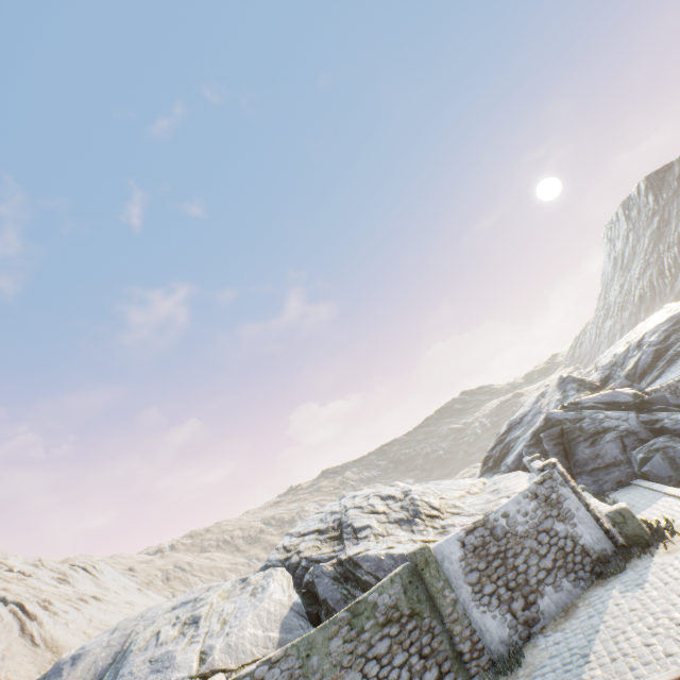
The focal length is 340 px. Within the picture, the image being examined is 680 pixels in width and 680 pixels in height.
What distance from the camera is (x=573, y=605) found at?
976 cm

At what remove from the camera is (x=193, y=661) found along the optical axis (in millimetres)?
9586

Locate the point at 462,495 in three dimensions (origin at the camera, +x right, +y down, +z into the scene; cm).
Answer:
(808, 1025, 2239)

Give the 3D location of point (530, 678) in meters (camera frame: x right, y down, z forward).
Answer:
(4.42, 7.85, 7.88)

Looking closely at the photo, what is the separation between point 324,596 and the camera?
39.0 ft

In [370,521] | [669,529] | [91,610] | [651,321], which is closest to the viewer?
[669,529]

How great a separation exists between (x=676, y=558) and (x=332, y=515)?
15891 mm

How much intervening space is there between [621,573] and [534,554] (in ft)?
7.43

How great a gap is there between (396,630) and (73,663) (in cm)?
1214

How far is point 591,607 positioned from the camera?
9.19 metres

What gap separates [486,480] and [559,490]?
1470cm

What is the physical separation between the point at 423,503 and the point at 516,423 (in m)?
15.0

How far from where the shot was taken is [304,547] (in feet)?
56.5

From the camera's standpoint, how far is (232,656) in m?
9.91

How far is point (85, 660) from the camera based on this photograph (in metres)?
12.3

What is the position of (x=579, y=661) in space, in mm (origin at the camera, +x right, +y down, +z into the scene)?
(5318, 7134, 7547)

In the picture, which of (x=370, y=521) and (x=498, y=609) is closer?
(x=498, y=609)

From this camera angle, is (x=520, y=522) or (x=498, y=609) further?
(x=520, y=522)

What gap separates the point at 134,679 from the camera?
9703 millimetres

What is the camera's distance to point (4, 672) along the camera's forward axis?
23.2m

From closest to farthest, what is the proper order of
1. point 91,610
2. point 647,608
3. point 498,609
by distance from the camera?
point 647,608 < point 498,609 < point 91,610

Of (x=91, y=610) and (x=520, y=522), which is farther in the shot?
(x=91, y=610)

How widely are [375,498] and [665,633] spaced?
1498 cm
